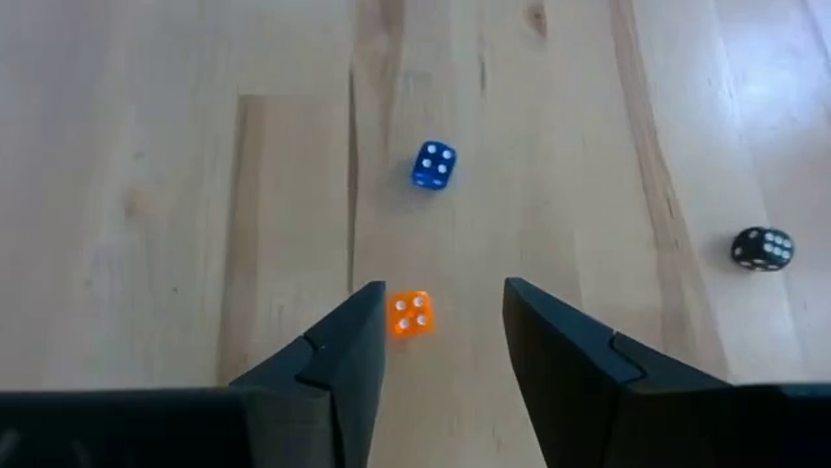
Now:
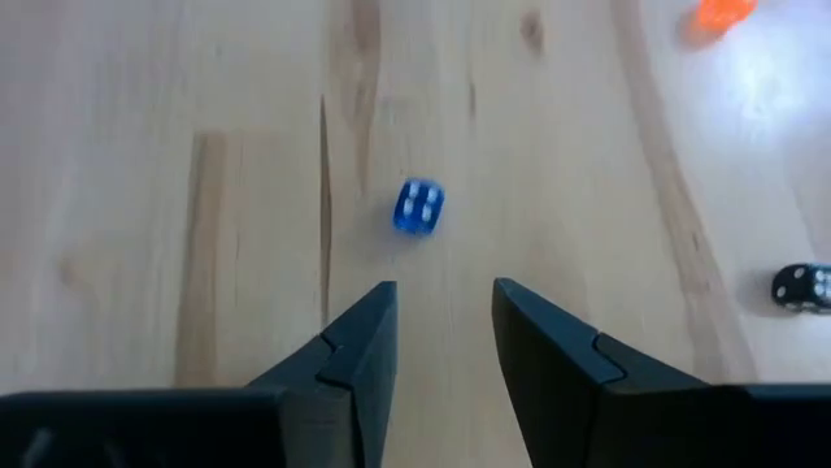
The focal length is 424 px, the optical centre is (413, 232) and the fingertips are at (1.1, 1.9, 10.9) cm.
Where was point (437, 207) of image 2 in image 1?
[451, 166]
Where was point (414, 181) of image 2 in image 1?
[431, 143]
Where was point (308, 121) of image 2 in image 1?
[337, 88]
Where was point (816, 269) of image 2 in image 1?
[766, 231]
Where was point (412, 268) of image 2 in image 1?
[428, 217]
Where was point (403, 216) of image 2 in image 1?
[421, 172]
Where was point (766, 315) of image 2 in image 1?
[725, 271]
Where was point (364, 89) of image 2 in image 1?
[388, 61]
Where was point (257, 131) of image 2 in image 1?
[293, 96]
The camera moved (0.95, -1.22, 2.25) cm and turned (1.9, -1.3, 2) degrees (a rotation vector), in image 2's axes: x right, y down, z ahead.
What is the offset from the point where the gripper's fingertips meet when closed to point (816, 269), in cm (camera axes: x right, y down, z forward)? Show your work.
Match in image 1: (766, 231)
Lens distortion: small
Corrected for the turn = (766, 231) rotated by (-1.9, 1.3, -2) degrees = (783, 232)
Parallax in y = 232 - 269 = -37 px
Pixels from centre = 232 - 232 = 0 px
Depth = (focal length * move down - pixels from centre * move ahead) / parallax = (424 * (-1.22) - 0 * 2.25) / (-37) = (-517.28 - 0) / (-37) = -517.28 / (-37) = 14.0 cm
Right of the camera ≈ 13.5 cm
Down from the camera ≈ 1.3 cm
From the fingertips = (right, down, depth) - fingertips = (13.5, 1.3, 14.0) - (1.1, 1.9, 10.9) = (12.4, -0.6, 3.1) cm
Between the fingers? no
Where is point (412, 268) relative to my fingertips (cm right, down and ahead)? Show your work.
Match in image 1: (428, 217)
Lens distortion: small
Corrected for the turn = (428, 217) rotated by (-1.9, 1.3, -2) degrees = (437, 230)
Parallax in y = 230 - 268 = -38 px
Pixels from centre = 230 - 232 = -2 px
Depth = (focal length * move down - pixels from centre * move ahead) / parallax = (424 * (-1.22) - (-2) * 2.25) / (-38) = (-517.28 - (-4.5)) / (-38) = -512.78 / (-38) = 13.5 cm
Right of the camera = (x - centre x) * depth / focal length = (412 - 413) * 13.5 / 424 = 0.0 cm
Down from the camera = (y - centre y) * depth / focal length = (268 - 232) * 13.5 / 424 = 1.1 cm
From the fingertips = (right, down, depth) - fingertips = (0.0, 1.1, 13.5) - (1.1, 1.9, 10.9) = (-1.1, -0.8, 2.6) cm
Between the fingers? no
